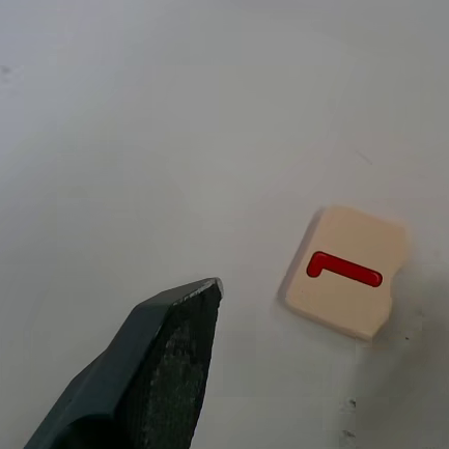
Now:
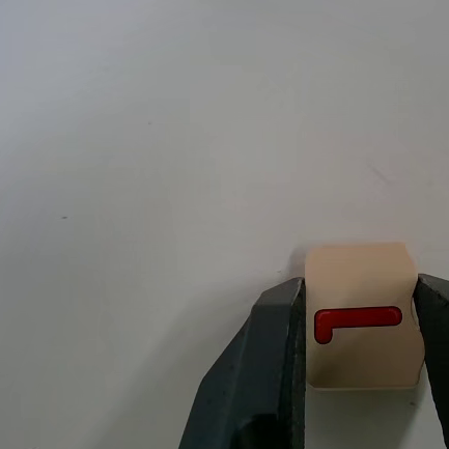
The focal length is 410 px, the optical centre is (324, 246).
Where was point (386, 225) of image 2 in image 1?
[368, 195]
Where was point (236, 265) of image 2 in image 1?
[237, 235]
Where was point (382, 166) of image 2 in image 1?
[364, 144]
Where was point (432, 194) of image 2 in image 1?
[410, 167]
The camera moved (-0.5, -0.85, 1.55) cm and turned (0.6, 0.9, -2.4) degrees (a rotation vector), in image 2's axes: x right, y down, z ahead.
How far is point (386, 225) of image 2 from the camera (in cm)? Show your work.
Same point in image 1: (368, 195)
Lens distortion: small
Corrected for the turn = (368, 195) rotated by (-0.6, -0.9, 2.4) degrees = (363, 201)
Disparity in y = 201 − 225 = -24 px
Pixels from centre = 201 − 246 = -45 px
Depth = (focal length × move down − pixels from centre × move ahead) ÷ disparity = (410 × (-0.85) − (-45) × 1.55) ÷ (-24) = (-348.5 − (-69.75)) ÷ (-24) = -278.75 ÷ (-24) = 11.6 cm
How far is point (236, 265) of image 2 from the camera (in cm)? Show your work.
Same point in image 1: (237, 235)
Lens distortion: small
Corrected for the turn = (237, 235) rotated by (-0.6, -0.9, 2.4) degrees = (231, 235)
Disparity in y = 235 − 265 = -30 px
Pixels from centre = 235 − 246 = -11 px
Depth = (focal length × move down − pixels from centre × move ahead) ÷ disparity = (410 × (-0.85) − (-11) × 1.55) ÷ (-30) = (-348.5 − (-17.05)) ÷ (-30) = -331.45 ÷ (-30) = 11.0 cm
